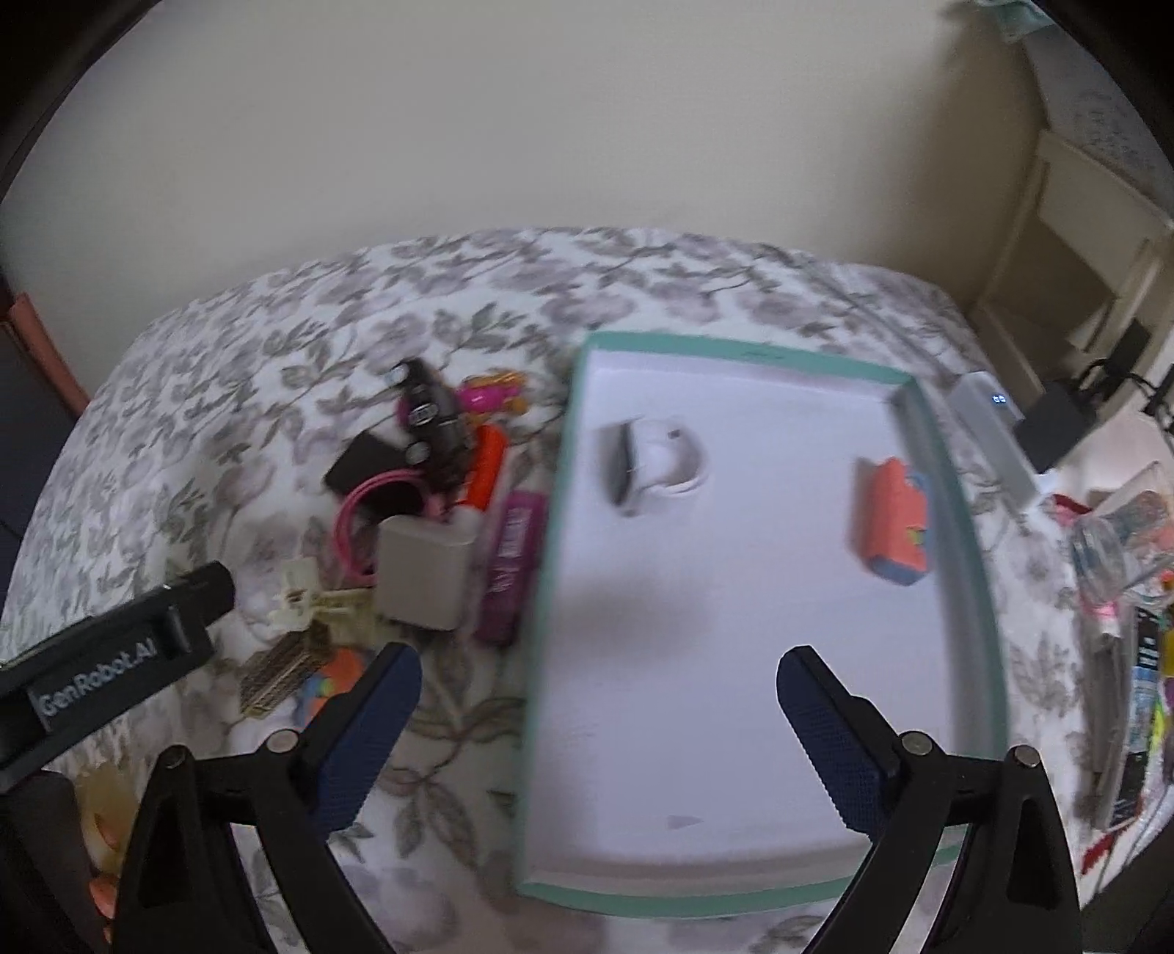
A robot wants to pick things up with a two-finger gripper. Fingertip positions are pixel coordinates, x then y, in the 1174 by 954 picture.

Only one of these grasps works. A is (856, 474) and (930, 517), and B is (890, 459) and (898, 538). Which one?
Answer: A

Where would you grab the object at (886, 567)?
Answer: [[853, 509], [930, 540]]

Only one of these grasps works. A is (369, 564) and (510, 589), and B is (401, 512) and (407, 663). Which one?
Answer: A

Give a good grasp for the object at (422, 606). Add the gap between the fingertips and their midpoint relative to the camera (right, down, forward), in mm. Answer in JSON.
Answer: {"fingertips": [[374, 549], [505, 593]], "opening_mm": 75, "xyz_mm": [-77, 26, 204]}

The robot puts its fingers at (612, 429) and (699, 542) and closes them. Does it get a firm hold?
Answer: Yes

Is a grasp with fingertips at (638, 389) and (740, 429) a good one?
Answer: No

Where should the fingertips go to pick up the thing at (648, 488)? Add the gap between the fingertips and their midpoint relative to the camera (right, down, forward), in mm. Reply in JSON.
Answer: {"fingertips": [[598, 462], [723, 481]], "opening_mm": 67, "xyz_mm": [35, -24, 235]}

